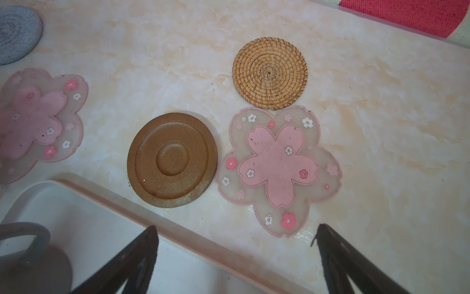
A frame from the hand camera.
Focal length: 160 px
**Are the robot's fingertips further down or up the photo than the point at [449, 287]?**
Up.

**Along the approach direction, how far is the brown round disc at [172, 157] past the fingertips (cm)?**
11.5 centimetres.

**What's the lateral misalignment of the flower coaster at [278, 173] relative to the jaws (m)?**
Right by 0.052 metres.

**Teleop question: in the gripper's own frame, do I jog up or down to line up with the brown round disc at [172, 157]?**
Down.

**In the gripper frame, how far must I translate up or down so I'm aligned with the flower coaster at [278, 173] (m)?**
Down by 0.036 metres.

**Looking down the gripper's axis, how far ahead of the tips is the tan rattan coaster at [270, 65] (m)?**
0.201 metres.

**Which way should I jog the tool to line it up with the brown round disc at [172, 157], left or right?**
Left.

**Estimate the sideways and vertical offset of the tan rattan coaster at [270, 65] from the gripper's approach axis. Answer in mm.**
Right by 48 millimetres, up by 74 millimetres.

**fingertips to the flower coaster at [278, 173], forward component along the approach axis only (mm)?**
107 millimetres.

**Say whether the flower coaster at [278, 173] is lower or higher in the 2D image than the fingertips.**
Higher.

